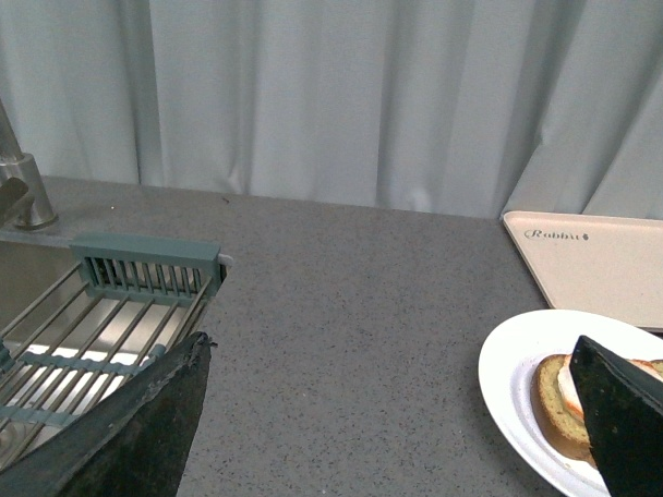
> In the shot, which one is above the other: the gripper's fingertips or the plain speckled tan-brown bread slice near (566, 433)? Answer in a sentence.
The gripper's fingertips appear above the plain speckled tan-brown bread slice near (566, 433) in the shot.
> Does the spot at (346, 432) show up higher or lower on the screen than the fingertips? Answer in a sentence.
In the photo, the spot at (346, 432) appears lower than the fingertips.
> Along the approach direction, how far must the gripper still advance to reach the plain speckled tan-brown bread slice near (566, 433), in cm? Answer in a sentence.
The along-axis distance from the fingertips to the plain speckled tan-brown bread slice near (566, 433) works out to 15.5 cm.
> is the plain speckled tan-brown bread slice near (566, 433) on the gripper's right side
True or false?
true
